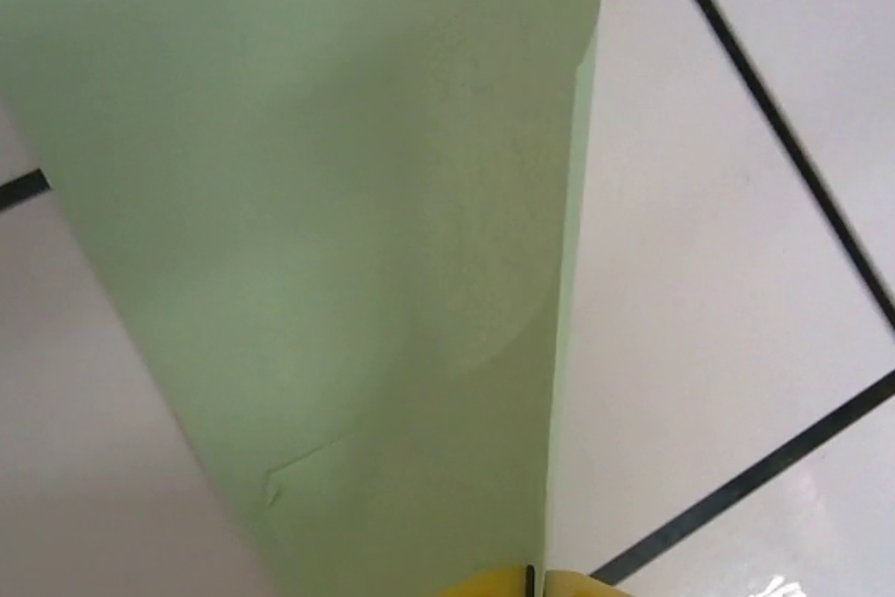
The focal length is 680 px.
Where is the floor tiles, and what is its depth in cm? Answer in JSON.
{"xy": [785, 203], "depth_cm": 12.4}
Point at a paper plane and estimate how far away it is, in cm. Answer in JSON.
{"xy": [325, 254], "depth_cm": 10.9}
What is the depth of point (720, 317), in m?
0.119
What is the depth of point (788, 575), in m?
0.116
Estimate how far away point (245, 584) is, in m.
0.103
